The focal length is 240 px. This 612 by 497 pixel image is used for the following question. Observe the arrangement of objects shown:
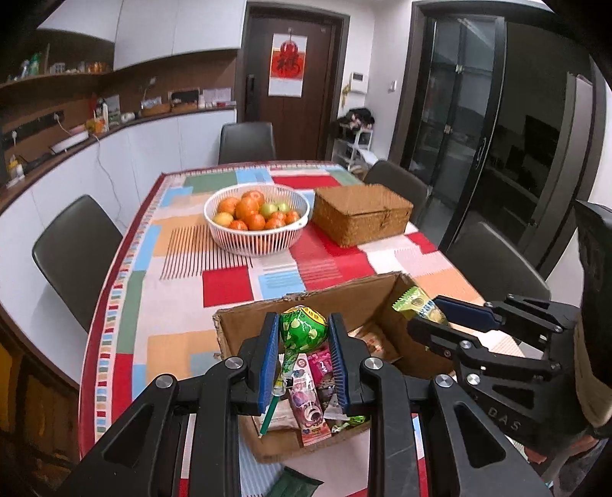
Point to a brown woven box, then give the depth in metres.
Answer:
(363,212), 0.526 metres

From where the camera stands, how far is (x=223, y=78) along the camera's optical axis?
4.779 ft

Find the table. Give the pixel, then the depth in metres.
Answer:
(176,306), 0.384 metres

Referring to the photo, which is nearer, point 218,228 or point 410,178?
point 218,228

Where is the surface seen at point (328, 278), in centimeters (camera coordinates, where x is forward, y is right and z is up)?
(47.9, 5.1, -3.9)

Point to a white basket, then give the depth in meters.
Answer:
[257,237], 0.467 meters

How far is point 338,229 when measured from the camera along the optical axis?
55.4 cm

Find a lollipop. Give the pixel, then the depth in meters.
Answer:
(301, 332), 0.109 meters

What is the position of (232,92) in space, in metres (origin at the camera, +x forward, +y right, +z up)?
(1.539, -0.594, 1.406)

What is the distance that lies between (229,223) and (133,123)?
63.57 inches

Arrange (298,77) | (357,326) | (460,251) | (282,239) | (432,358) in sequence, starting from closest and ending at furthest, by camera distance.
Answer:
(432,358)
(357,326)
(282,239)
(460,251)
(298,77)

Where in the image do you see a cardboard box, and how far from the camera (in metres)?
(344, 301), 0.275 metres

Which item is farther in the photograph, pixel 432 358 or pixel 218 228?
pixel 218 228

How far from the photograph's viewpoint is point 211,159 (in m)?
1.652

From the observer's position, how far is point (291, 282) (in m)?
0.461

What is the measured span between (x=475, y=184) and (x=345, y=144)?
1300 millimetres

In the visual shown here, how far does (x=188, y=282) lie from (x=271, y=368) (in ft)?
1.334

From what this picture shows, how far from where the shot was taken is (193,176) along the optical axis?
0.877 m

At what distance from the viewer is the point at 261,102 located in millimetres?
1856

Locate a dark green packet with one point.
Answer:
(294, 484)

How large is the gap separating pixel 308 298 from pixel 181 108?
1.928m

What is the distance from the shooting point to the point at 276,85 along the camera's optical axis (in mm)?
1775

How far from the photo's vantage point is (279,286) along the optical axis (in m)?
0.450
